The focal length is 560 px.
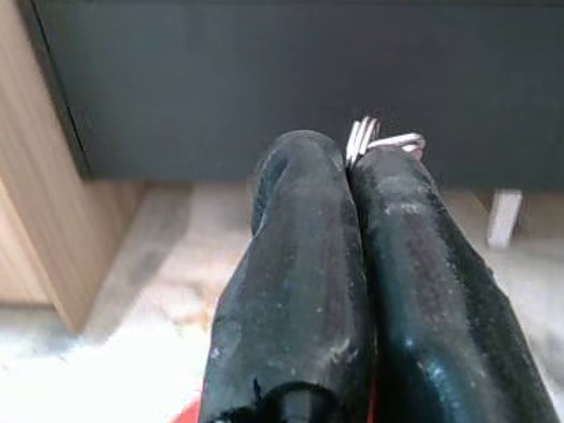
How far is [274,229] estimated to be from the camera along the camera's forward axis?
64mm

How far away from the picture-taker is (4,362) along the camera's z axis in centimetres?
96.3

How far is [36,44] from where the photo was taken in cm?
79.0

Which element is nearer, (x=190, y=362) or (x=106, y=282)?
(x=190, y=362)

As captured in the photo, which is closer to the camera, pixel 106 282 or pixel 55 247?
pixel 55 247

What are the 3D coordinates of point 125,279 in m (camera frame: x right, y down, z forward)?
(-0.301, 0.128, 1.081)

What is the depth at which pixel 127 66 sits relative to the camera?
80.6 centimetres

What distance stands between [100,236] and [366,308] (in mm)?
1046

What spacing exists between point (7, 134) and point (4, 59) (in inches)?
4.01

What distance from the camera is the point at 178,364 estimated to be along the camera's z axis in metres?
0.939

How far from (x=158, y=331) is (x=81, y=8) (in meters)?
0.549

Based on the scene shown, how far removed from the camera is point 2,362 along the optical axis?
3.160 feet

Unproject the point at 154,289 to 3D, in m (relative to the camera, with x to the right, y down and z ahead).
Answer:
(-0.241, 0.144, 1.057)

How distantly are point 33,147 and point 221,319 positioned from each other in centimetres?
84.4

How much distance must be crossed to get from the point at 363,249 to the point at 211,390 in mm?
23

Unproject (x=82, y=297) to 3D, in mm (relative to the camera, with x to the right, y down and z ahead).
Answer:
(-349, 148, 990)

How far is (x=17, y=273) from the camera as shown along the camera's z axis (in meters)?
0.885

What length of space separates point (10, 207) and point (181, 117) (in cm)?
27.4

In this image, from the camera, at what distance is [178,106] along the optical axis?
0.846 metres

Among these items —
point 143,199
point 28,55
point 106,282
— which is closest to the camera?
point 28,55

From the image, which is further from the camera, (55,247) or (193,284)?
(193,284)

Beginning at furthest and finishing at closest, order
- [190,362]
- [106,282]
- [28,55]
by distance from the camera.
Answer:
[106,282] > [190,362] > [28,55]

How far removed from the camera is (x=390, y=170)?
0.079 meters
